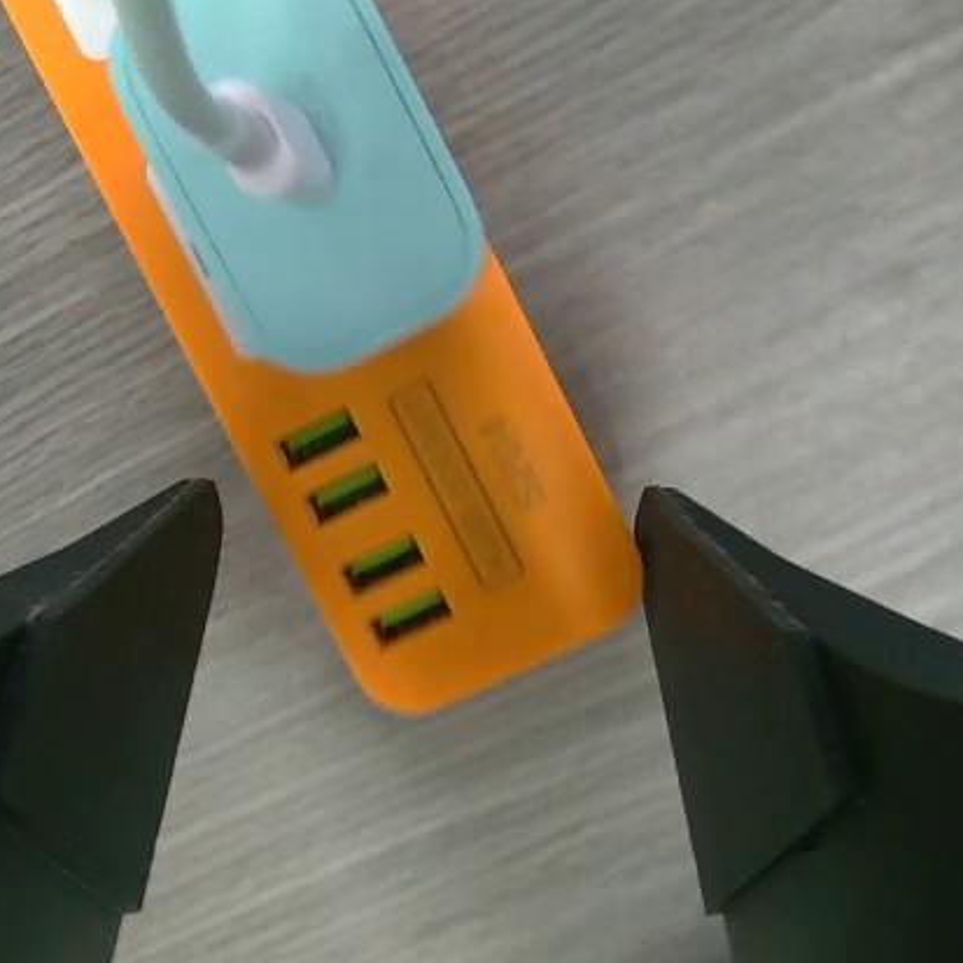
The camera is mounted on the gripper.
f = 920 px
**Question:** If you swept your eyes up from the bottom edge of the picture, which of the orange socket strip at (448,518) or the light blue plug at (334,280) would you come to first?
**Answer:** the orange socket strip

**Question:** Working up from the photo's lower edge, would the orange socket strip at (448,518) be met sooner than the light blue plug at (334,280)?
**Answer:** yes

